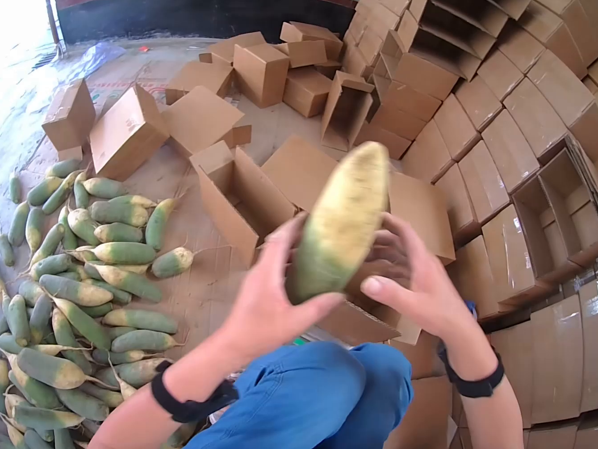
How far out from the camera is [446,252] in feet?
2.402

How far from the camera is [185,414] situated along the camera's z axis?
212 mm

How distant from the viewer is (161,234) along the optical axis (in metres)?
0.756

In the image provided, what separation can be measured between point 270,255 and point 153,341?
0.543 meters

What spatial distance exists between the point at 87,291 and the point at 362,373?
676 mm

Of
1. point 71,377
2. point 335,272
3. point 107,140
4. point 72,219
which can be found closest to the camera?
point 335,272

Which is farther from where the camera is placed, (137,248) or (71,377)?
(137,248)

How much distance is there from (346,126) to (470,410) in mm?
1232

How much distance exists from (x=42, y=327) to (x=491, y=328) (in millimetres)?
1386

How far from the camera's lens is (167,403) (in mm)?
201

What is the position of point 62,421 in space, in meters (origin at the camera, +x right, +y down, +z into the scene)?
(-0.534, 0.457, 0.326)

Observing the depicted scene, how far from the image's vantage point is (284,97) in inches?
48.59

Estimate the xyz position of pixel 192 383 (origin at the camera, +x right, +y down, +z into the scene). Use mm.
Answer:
(-96, 149, 213)

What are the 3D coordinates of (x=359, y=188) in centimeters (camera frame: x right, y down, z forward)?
(5.0, -2.9, 22.1)

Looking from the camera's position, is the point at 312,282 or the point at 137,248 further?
the point at 137,248

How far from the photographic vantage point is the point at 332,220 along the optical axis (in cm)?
23.3

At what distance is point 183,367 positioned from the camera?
0.714 ft

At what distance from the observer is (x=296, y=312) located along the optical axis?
0.239m

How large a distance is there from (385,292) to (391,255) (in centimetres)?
8.5

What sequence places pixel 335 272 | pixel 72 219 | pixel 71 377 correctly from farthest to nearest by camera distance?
pixel 72 219
pixel 71 377
pixel 335 272

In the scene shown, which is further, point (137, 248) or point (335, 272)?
point (137, 248)

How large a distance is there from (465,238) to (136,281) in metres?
1.028

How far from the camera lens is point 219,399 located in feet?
0.828
